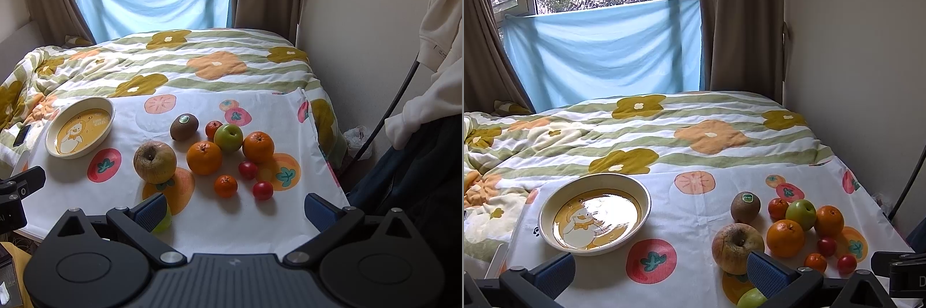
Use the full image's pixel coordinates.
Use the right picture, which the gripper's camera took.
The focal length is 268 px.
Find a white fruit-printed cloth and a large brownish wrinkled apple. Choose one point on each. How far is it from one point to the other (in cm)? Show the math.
White fruit-printed cloth: at (694, 289), depth ~ 34.5 cm
Large brownish wrinkled apple: at (737, 247), depth ~ 32.9 cm
Gap across the image ~ 8.0 cm
Depth gap = 34.5 - 32.9 = 1.6 cm
Total distance = sqrt(gap across the image**2 + depth gap**2) = sqrt(8.0**2 + 1.6**2) = 8.2 cm
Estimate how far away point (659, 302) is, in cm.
33.4
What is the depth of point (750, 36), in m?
1.33
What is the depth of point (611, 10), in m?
1.33
